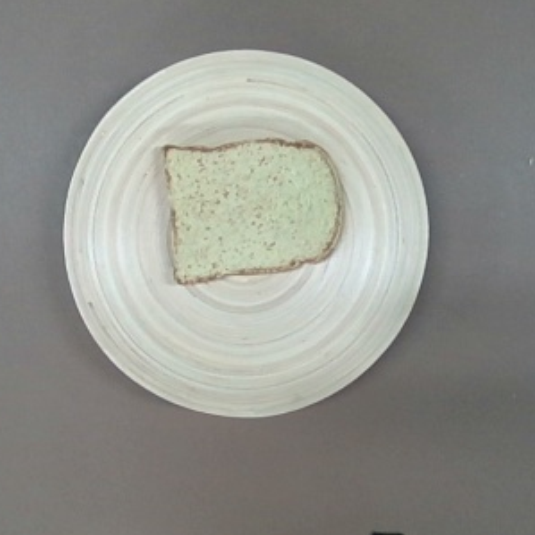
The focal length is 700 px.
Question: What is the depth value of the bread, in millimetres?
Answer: Roughly 585 millimetres.

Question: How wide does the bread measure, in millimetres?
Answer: Just about 143 millimetres.

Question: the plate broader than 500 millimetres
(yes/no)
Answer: no

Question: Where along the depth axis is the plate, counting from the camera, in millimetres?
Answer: Depth: 614 millimetres.

